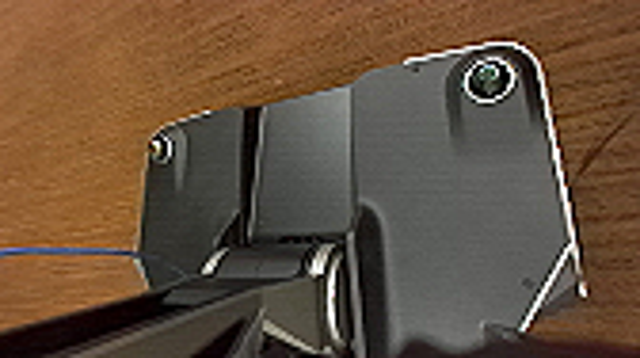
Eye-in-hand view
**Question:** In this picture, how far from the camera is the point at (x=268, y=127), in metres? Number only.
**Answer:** 0.566

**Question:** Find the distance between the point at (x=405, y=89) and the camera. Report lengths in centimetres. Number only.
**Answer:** 44.7

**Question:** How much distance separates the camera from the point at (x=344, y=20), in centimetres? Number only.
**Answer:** 63.4

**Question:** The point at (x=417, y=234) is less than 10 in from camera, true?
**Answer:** no

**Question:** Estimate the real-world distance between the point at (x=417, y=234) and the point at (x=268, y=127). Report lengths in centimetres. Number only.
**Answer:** 29.6

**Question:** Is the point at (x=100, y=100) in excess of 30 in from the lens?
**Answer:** yes

